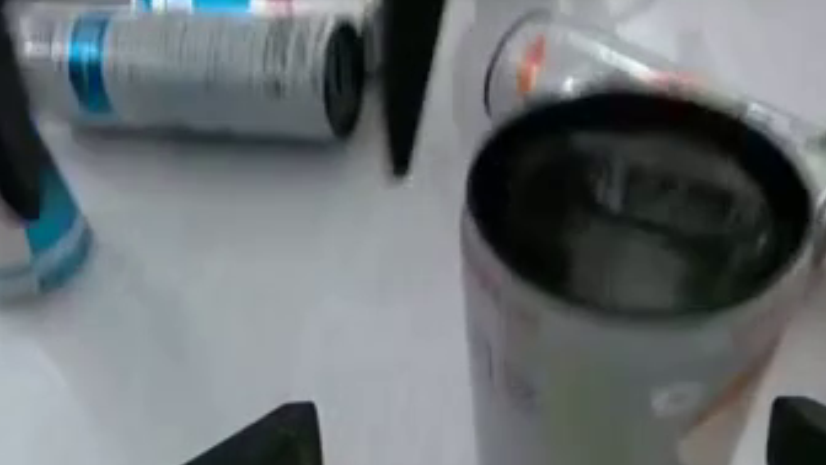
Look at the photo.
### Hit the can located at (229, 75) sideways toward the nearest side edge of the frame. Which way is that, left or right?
left

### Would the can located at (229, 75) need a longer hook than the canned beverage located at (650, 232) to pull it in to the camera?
yes

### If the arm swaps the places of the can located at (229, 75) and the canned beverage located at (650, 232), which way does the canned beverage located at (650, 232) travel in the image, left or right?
left

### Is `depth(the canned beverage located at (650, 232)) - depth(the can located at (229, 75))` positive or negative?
negative

